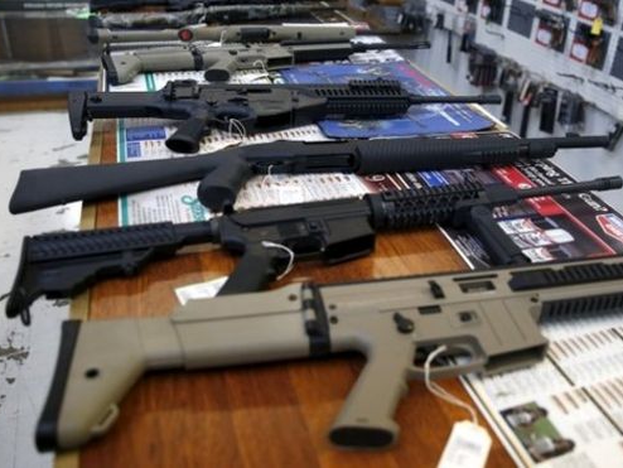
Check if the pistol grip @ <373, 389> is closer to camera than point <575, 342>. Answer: Yes.
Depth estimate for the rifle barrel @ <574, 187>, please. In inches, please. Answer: Approx. 48.3 in.
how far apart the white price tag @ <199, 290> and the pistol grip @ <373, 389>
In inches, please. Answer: Approx. 11.7 in.
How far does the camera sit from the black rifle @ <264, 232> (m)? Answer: Approx. 1.046 m.
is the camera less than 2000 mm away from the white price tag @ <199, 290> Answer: Yes.
